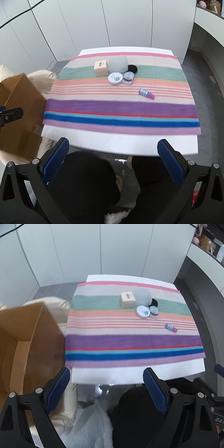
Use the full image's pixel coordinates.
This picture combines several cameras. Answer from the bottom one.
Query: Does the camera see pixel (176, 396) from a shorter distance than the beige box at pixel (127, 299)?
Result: Yes.
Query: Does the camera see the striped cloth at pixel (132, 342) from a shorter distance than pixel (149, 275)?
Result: Yes.
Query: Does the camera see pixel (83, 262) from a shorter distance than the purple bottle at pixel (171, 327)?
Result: No.
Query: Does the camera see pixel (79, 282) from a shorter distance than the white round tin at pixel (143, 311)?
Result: No.
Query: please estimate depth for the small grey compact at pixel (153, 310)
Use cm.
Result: About 41.9 cm.
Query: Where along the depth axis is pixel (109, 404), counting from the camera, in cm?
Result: Approximately 67.1 cm.
